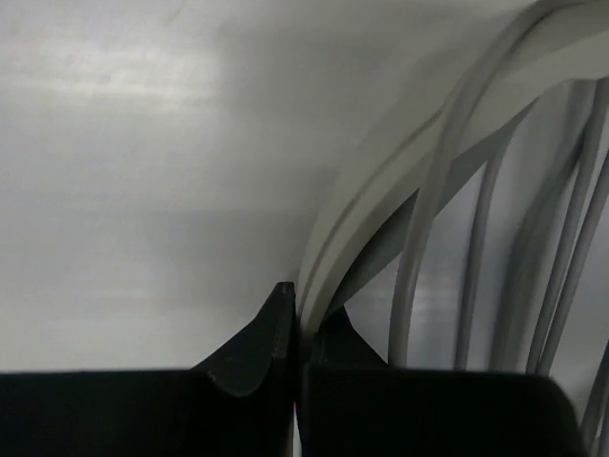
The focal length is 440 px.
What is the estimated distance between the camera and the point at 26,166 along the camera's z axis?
0.136 metres

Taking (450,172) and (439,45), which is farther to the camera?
(439,45)

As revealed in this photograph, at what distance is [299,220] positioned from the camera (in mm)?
148

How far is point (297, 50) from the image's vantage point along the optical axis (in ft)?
0.435

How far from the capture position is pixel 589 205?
0.153 metres

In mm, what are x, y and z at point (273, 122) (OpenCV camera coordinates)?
(-9, -32, 138)

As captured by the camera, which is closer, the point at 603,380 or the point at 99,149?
the point at 99,149

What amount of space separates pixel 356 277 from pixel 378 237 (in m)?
0.012

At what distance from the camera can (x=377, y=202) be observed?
3.59 inches

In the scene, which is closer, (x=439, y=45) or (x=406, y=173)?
(x=406, y=173)

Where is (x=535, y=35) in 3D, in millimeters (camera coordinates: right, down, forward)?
(46, -38, 87)

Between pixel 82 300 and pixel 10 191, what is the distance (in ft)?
0.132

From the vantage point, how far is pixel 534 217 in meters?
0.155

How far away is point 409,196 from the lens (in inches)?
3.59

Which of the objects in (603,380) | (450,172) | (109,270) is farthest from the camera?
(603,380)

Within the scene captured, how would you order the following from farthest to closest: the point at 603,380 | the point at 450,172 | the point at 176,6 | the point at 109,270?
the point at 603,380
the point at 109,270
the point at 176,6
the point at 450,172

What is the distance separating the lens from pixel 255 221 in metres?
0.147

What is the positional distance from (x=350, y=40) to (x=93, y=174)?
0.088 meters

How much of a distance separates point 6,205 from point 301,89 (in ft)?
0.319

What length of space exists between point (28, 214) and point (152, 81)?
5.7 centimetres

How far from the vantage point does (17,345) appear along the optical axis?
154 millimetres

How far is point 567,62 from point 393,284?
9.4 centimetres

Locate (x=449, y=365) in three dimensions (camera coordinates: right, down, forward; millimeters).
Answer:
(58, 55, 172)
